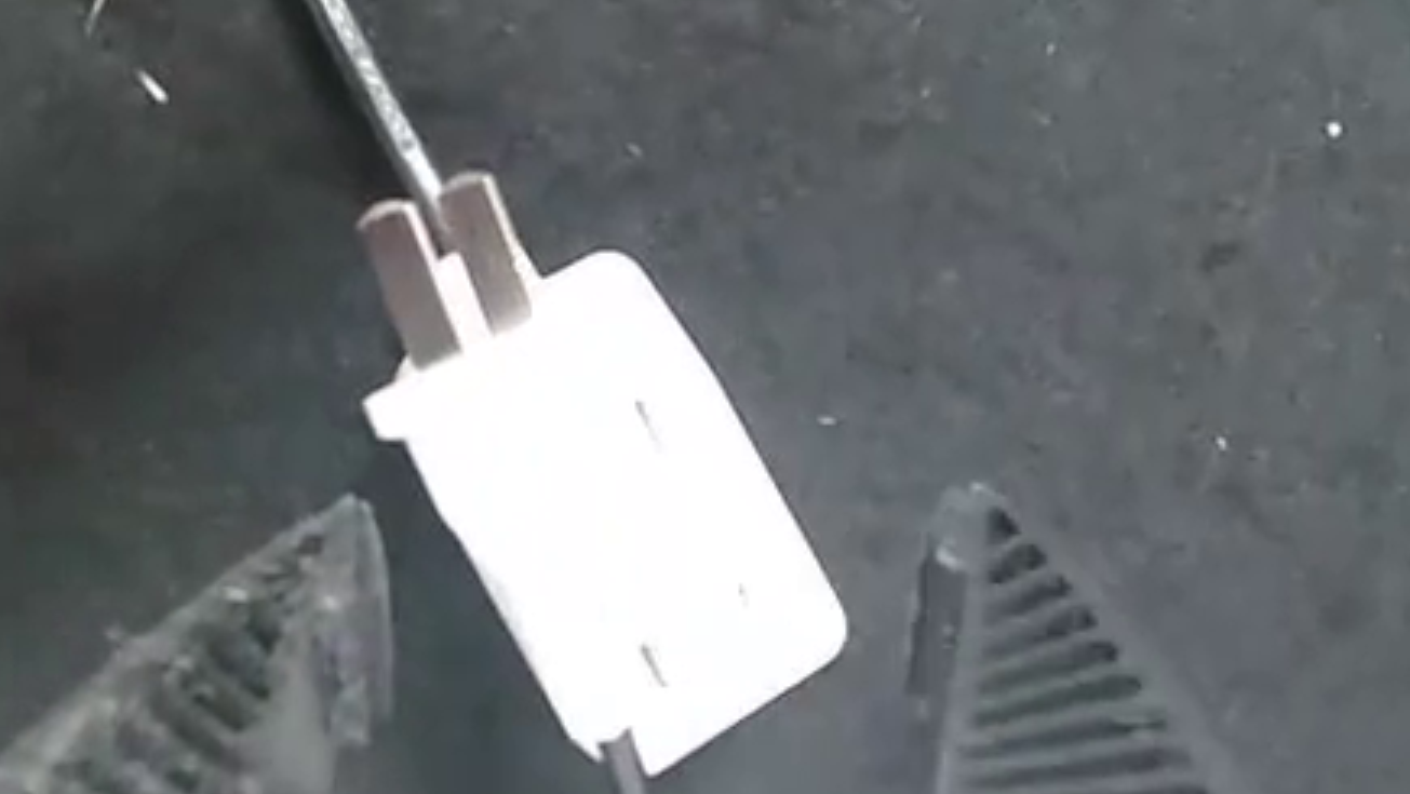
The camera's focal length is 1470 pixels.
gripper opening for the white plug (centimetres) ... 3
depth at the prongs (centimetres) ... 15
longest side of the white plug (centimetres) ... 6
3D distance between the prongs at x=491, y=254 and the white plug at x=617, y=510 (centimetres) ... 3
